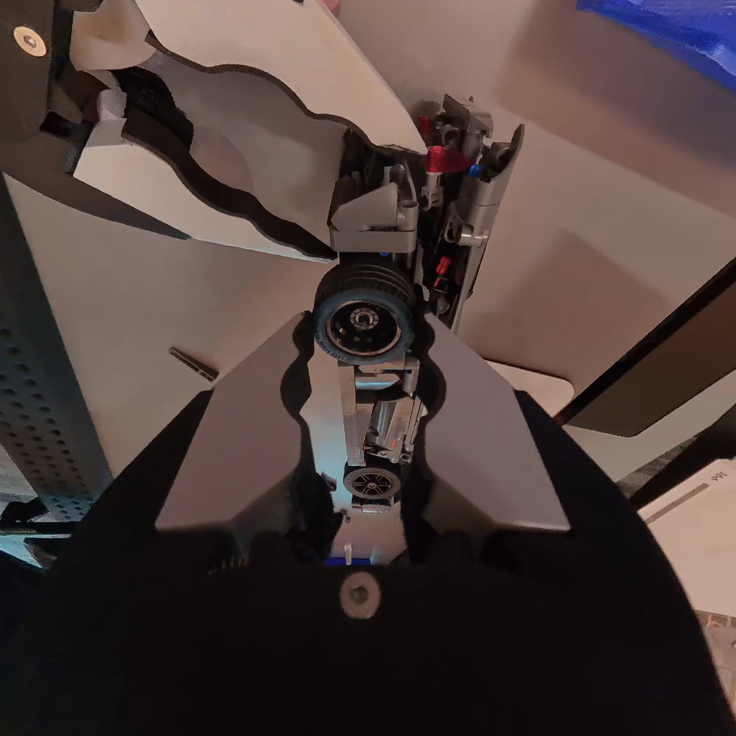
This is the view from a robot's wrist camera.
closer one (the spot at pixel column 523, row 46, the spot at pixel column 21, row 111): spot at pixel column 21, row 111
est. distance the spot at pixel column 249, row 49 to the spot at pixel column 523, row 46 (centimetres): 16.0
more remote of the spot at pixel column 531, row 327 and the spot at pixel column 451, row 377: spot at pixel column 531, row 327
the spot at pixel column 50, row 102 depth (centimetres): 9.6
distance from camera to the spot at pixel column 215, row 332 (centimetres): 31.7
